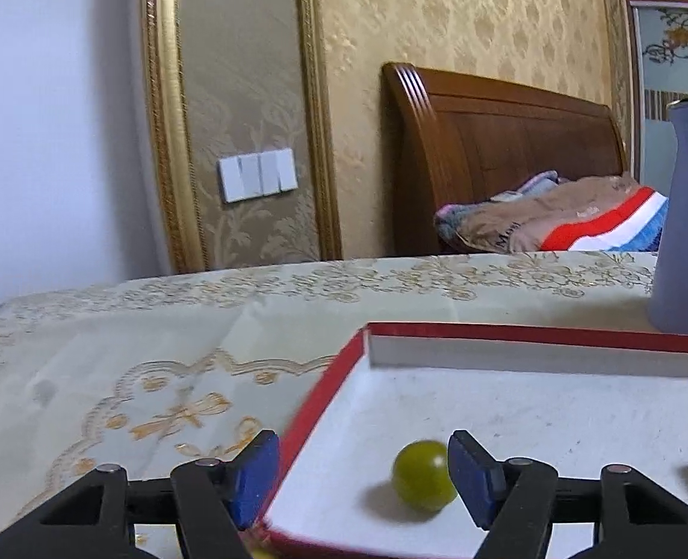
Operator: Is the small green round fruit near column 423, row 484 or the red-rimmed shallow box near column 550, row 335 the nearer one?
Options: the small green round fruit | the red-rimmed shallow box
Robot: the small green round fruit
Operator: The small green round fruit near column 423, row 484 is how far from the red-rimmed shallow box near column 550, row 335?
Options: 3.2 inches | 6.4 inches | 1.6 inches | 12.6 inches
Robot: 6.4 inches
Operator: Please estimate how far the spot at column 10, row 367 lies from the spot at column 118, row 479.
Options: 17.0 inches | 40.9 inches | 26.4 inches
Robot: 17.0 inches
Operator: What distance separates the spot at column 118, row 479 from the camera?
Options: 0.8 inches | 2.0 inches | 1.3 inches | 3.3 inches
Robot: 3.3 inches
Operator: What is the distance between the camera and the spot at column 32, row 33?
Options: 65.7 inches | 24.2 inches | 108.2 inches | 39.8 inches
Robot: 24.2 inches
